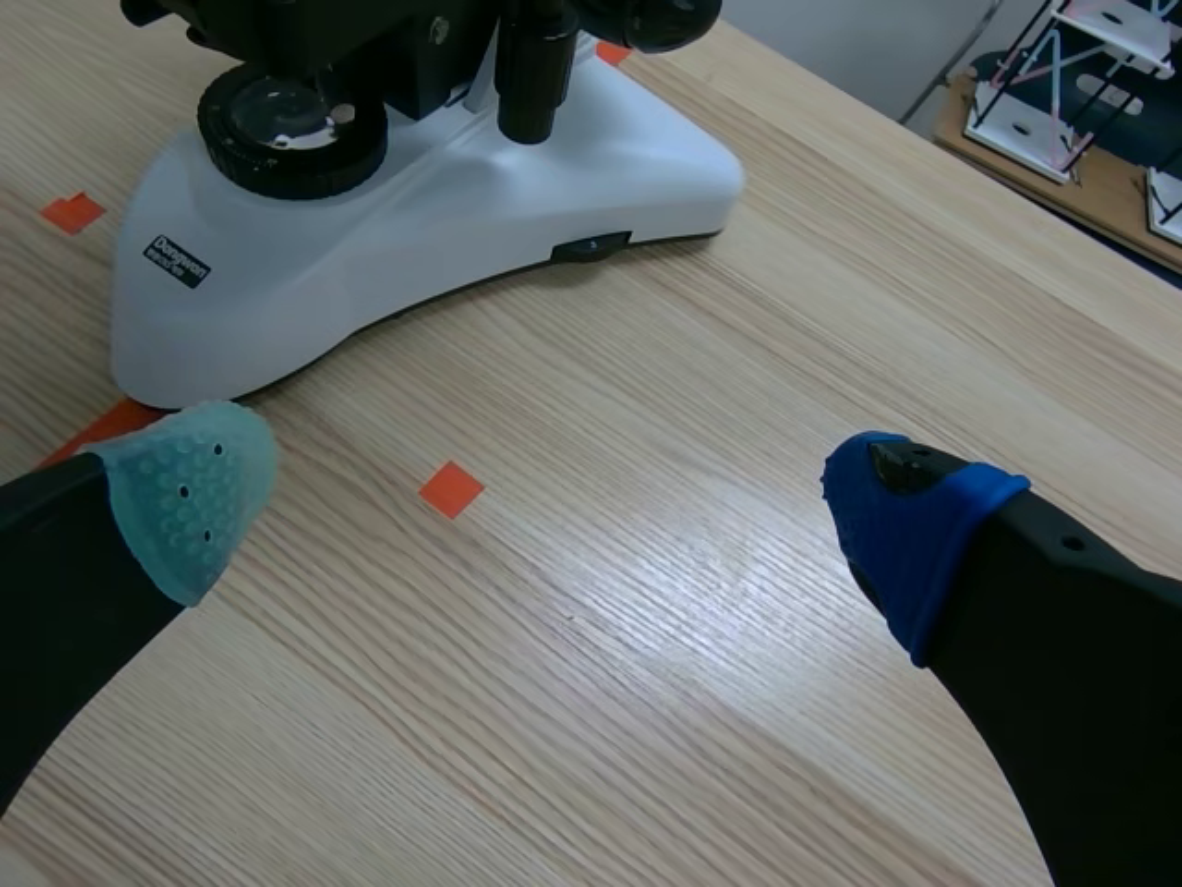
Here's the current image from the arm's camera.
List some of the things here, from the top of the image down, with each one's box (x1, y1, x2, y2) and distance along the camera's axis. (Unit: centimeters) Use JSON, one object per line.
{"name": "white microscope", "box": [113, 0, 744, 408], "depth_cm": 25.6}
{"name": "white metal frame", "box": [964, 0, 1178, 183], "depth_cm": 102.2}
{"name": "orange tape square", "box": [597, 41, 632, 67], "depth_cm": 44.1}
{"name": "orange tape square", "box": [41, 192, 105, 235], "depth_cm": 31.6}
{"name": "orange tape square", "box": [39, 399, 166, 468], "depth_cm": 28.0}
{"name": "orange tape square", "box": [419, 462, 484, 519], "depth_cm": 29.5}

